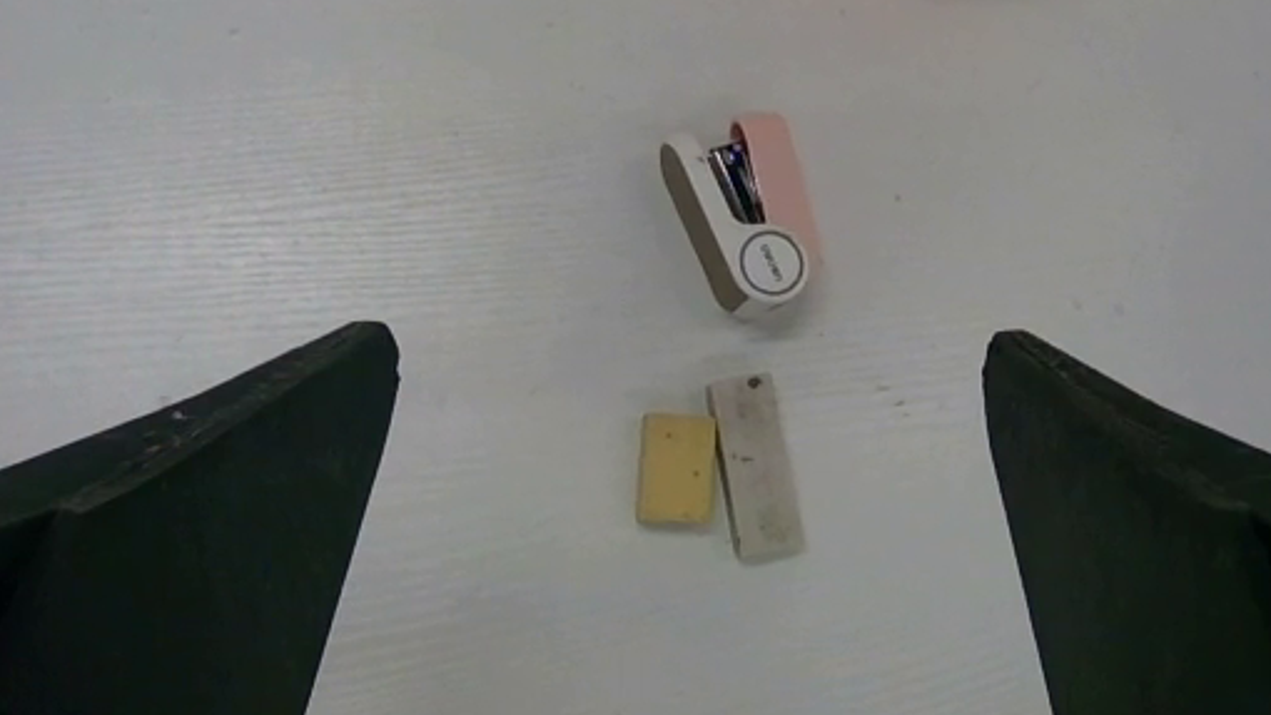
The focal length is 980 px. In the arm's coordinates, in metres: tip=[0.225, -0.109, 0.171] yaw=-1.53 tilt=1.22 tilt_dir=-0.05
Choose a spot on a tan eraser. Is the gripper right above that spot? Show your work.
Tan eraser: at (676, 469)
Where the gripper would land: (581, 451)
Error right in the image ≈ 0.028 m
Error up in the image ≈ -0.006 m
Image right, in the arm's axes = (cos(yaw), sin(yaw)) = (cos(-1.53), sin(-1.53)) = (0.041, -0.999)
Image up, in the arm's axes = (-sin(yaw), cos(yaw)) = (0.999, 0.041)
Move = error right × image right + error up × image up = 0.028 × (0.041, -0.999) + (-0.006) × (0.999, 0.041) = (-0.005, -0.028) m
Goal = tip + move = (0.225, -0.109) + (-0.005, -0.028) = (0.220, -0.137) m
Distance to move = √((-0.005)² + (-0.028)²) = 0.028 m
Lined up (within 0.02 m)? 0.028 ≥ 0.02, so no
